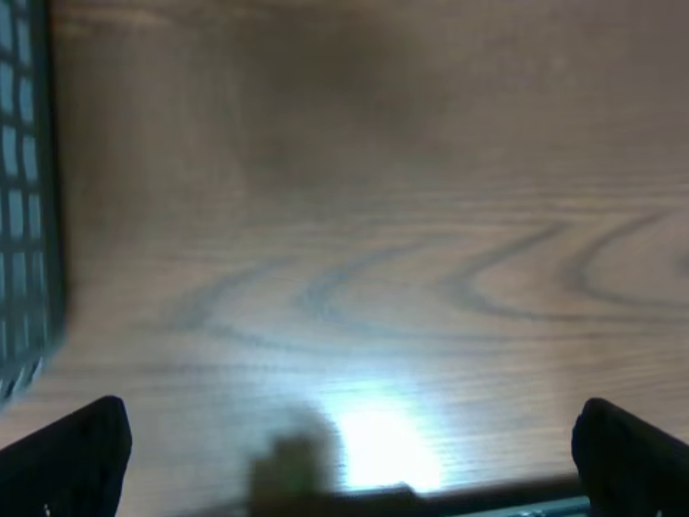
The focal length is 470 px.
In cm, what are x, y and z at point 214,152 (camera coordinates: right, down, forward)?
(-9.6, -7.8, 34.6)

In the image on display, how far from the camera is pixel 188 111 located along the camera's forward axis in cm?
34.5

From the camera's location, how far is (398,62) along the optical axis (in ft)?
1.155

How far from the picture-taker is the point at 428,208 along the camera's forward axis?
0.356 metres

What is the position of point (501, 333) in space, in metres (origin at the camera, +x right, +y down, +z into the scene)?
(0.122, 0.059, 0.360)

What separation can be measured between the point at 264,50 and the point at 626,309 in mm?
344

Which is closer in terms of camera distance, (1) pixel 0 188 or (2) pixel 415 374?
(1) pixel 0 188

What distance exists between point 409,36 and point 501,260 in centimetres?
18.5

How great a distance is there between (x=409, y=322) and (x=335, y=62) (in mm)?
204

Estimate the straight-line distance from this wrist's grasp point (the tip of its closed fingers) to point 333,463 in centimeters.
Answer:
28.8

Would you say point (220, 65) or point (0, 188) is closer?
point (0, 188)

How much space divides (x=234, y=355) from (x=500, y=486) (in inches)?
9.08

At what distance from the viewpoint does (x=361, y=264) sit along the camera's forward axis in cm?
35.4

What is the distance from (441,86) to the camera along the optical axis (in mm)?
354

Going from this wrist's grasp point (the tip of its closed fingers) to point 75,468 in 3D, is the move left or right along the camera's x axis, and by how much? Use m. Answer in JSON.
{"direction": "left", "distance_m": 0.047}

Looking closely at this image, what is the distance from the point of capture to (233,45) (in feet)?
1.133

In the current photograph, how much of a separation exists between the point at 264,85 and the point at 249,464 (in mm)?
285

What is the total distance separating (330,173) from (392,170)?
0.153 ft

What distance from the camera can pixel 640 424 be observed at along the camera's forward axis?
0.257ft

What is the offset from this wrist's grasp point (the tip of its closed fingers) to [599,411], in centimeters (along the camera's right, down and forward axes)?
(4.8, -0.5, -0.8)

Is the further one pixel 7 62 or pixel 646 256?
pixel 646 256

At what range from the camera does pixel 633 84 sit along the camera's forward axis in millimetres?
361

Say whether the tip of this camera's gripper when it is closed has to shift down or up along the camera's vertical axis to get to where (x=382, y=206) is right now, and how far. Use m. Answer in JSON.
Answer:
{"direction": "up", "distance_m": 0.073}

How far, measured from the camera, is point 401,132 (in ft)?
1.159

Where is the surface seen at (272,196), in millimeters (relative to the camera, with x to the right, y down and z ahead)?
(-54, -47, 349)
